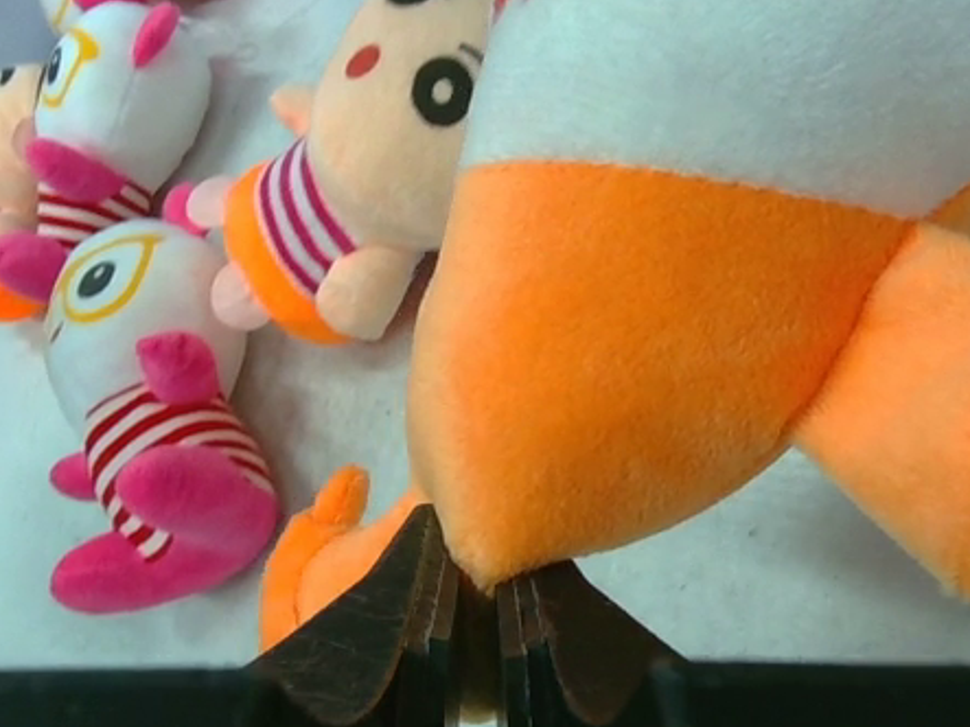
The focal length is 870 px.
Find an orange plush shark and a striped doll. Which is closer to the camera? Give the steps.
Orange plush shark: pixel (765, 101), depth ~ 10.1 cm
Striped doll: pixel (143, 360), depth ~ 35.7 cm
Depths: 10.1 < 35.7
Closer to the camera: orange plush shark
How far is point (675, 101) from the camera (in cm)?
10.5
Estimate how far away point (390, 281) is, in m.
0.326
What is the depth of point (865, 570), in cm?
23.7
